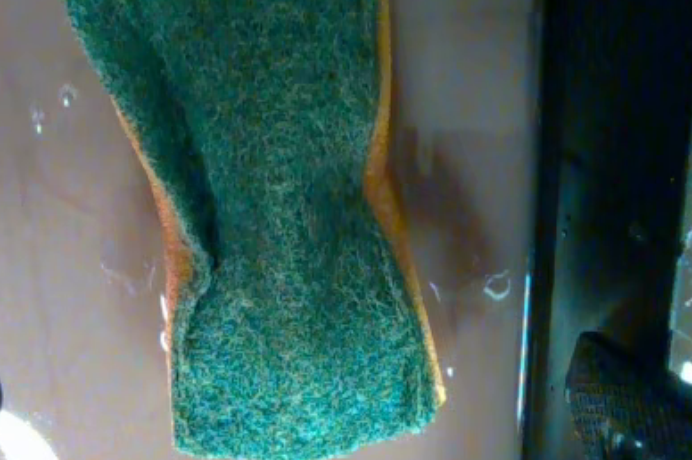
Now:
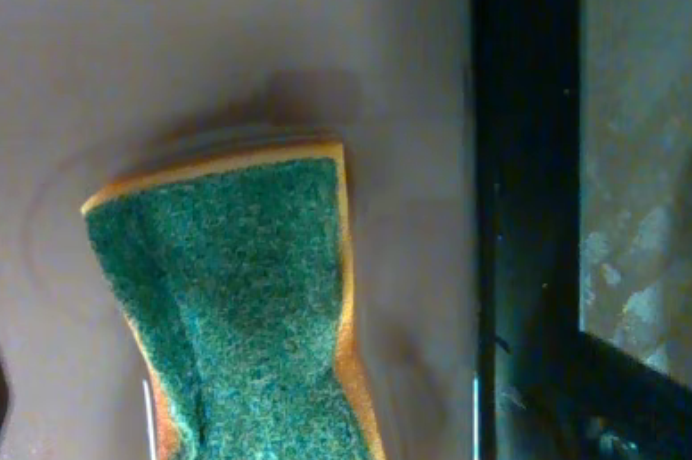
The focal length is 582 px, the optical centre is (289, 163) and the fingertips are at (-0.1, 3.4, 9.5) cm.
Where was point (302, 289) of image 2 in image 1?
[333, 78]
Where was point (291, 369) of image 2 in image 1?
[317, 180]
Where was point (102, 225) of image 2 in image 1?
out of view
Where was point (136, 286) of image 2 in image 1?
[131, 76]
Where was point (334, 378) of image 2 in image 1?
[364, 199]
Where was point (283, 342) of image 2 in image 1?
[309, 142]
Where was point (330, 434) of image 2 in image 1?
[361, 258]
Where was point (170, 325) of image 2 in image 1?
[174, 130]
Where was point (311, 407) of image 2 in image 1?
[339, 227]
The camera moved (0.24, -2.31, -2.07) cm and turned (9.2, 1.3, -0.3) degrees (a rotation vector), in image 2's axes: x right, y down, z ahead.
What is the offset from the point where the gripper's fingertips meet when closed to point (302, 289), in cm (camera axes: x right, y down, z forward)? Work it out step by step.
In image 1: (333, 78)
Lens distortion: small
With the camera's turn undone = (333, 78) rotated by (-9.2, -1.3, 0.3) degrees = (320, 172)
Disparity in y = 172 - 289 = -117 px
Pixels from centre = 172 - 163 = 9 px
Depth = (focal length × move down - pixels from centre × move ahead) / disparity = (582 × (-2.31) - 9 × (-2.07)) / (-117) = (-1344.42 - (-18.63)) / (-117) = -1325.79 / (-117) = 11.3 cm
Right of the camera = (x - centre x) × depth / focal length = (302 - 289) × 11.3 / 582 = 0.3 cm
Down from the camera = (y - centre y) × depth / focal length = (289 - 163) × 11.3 / 582 = 2.4 cm
From the fingertips = (right, down, depth) - fingertips = (0.3, 2.4, 11.3) - (-0.1, 3.4, 9.5) = (0.4, -1.0, 1.8) cm
Between the fingers? no
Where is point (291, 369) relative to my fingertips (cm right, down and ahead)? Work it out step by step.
In image 1: (317, 180)
Lens distortion: small
With the camera's turn undone = (317, 180) rotated by (-9.2, -1.3, 0.3) degrees = (304, 275)
Disparity in y = 275 - 369 = -94 px
Pixels from centre = 275 - 163 = 112 px
Depth = (focal length × move down - pixels from centre × move ahead) / disparity = (582 × (-2.31) - 112 × (-2.07)) / (-94) = (-1344.42 - (-231.84)) / (-94) = -1112.58 / (-94) = 11.8 cm
Right of the camera = (x - centre x) × depth / focal length = (291 - 289) × 11.8 / 582 = 0.0 cm
Down from the camera = (y - centre y) × depth / focal length = (369 - 163) × 11.8 / 582 = 4.2 cm
From the fingertips = (right, down, depth) - fingertips = (0.0, 4.2, 11.8) - (-0.1, 3.4, 9.5) = (0.1, 0.8, 2.3) cm
Between the fingers? no
